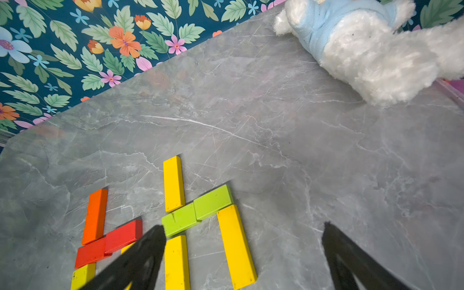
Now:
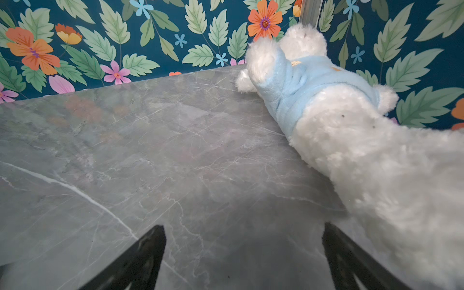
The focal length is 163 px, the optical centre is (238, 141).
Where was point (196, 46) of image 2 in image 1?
[230, 2]
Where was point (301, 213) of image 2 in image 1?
[330, 108]
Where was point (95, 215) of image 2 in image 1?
[209, 130]
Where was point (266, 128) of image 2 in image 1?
[301, 60]
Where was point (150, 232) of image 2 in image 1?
on the gripper
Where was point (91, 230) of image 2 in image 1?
[211, 136]
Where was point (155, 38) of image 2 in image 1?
[199, 5]
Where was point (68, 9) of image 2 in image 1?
[140, 1]
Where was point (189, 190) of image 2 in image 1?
[256, 109]
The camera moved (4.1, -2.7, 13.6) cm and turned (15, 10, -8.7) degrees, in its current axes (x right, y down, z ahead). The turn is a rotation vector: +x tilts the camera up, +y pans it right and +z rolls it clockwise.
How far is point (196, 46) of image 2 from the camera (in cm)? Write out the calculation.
Match in image 1: (230, 2)
Lens distortion: small, but non-square pixels can throw off triangulation
Depth by eye: about 36.9 cm
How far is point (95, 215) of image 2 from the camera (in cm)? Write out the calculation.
Match in image 1: (209, 130)
Lens distortion: small, but non-square pixels can throw off triangulation
Depth by eye: about 18.5 cm
